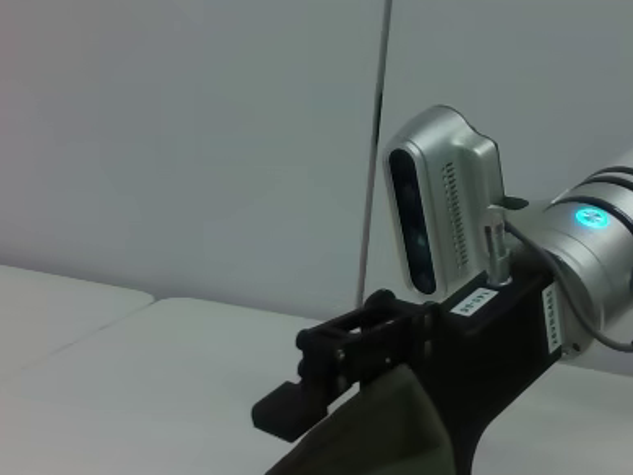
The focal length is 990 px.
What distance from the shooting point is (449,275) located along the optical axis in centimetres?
48.6

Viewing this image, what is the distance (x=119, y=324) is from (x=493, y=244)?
1.432 ft

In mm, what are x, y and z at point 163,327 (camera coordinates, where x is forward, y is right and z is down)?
(818, -126, 75)

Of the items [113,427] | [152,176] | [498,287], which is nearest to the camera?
[498,287]

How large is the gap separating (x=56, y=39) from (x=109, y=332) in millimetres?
299

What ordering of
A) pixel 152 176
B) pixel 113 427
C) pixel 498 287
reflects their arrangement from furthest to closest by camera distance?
pixel 152 176, pixel 113 427, pixel 498 287

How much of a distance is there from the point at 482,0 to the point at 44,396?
45.6cm

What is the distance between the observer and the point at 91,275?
0.951 meters

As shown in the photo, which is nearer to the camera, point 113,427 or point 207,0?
point 113,427

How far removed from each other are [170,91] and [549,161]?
0.340m

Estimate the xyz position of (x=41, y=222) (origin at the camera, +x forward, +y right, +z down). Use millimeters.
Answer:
(959, -267, -15)

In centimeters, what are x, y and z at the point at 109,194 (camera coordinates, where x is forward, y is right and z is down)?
(93.2, -19.5, -4.1)

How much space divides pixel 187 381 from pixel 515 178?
12.62 inches

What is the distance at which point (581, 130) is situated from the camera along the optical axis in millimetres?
801

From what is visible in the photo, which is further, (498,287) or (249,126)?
(249,126)

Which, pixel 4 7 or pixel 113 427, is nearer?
pixel 113 427

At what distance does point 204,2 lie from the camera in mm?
870

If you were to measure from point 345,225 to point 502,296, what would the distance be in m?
0.439

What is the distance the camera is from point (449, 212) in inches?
18.72

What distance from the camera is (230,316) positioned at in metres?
0.866

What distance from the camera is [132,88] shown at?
0.905m

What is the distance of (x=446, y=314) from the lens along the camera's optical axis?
1.389 feet

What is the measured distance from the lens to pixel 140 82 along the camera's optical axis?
901 mm
